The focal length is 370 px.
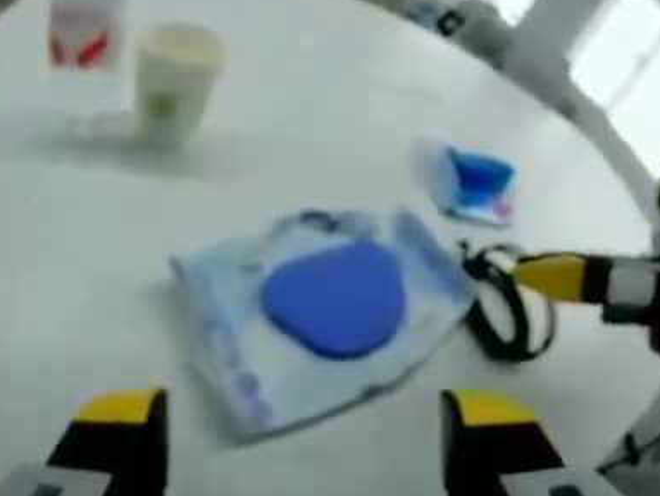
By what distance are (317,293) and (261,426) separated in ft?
0.287

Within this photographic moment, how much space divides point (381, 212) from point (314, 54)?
0.290 m

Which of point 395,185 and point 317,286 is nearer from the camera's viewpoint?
point 317,286

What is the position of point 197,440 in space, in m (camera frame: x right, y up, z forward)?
(-0.061, -0.091, 0.148)

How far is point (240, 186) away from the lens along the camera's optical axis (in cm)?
25.4

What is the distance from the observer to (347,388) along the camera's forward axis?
0.193 m

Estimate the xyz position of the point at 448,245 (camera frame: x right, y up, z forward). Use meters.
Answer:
(0.110, 0.002, 0.327)

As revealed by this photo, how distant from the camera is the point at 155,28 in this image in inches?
7.81

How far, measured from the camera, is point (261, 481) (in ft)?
0.488

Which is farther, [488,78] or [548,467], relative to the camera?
[488,78]

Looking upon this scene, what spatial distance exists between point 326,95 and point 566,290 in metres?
0.320

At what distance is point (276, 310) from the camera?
20.0 cm

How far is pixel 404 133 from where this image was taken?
1.390ft

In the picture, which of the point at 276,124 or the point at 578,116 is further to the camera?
the point at 578,116

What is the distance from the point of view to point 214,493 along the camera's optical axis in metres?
0.136

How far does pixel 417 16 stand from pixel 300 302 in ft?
9.799

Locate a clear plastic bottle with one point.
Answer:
[88,28]

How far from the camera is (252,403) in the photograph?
6.37 inches
